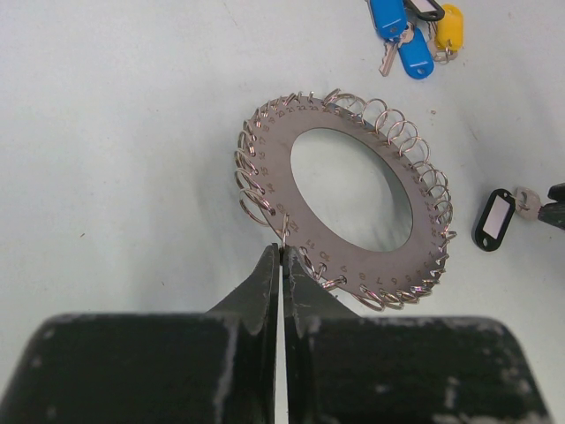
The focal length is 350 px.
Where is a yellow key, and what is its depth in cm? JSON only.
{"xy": [450, 26], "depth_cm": 27.6}
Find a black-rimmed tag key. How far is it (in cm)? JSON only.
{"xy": [493, 224], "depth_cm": 24.1}
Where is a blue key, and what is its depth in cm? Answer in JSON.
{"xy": [415, 53], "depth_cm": 26.5}
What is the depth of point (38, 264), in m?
0.19
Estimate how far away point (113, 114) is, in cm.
22.3
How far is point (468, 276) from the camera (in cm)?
23.2
